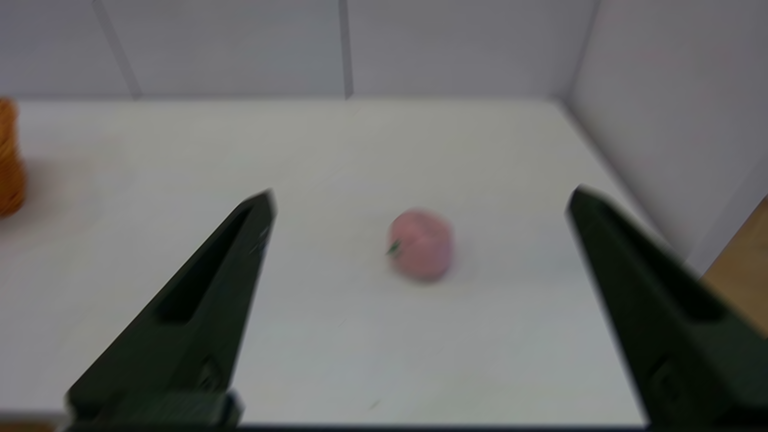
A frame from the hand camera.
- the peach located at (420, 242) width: 5.3 centimetres
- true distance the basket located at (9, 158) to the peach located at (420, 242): 43.5 centimetres
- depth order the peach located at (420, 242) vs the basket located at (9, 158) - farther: The basket
